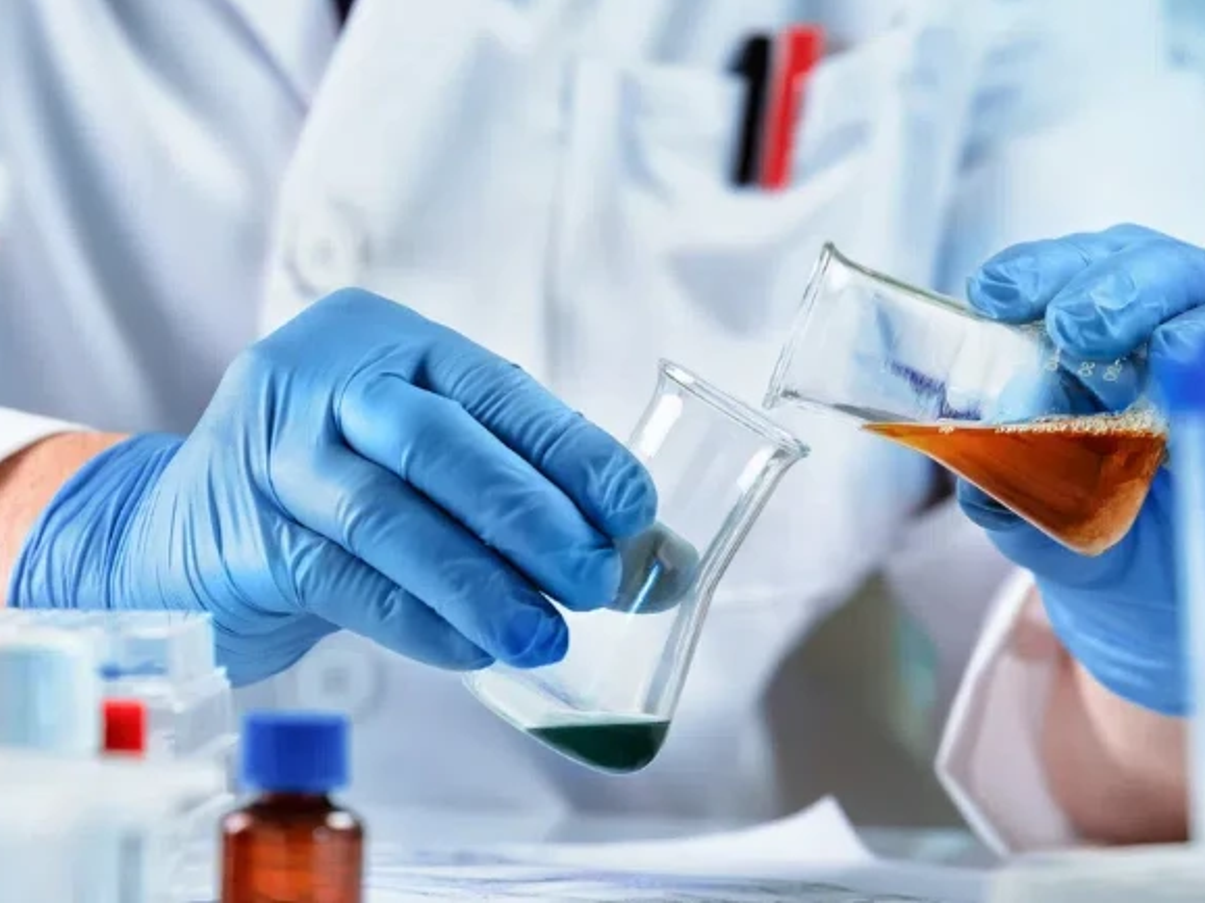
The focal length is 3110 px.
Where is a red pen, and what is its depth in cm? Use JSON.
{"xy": [787, 100], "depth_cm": 109.7}
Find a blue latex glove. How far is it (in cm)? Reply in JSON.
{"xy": [354, 504], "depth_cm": 78.0}
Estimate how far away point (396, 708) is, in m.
1.068
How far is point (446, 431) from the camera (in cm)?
76.9
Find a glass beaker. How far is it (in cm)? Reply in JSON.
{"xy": [654, 585], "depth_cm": 76.3}
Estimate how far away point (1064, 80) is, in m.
1.147
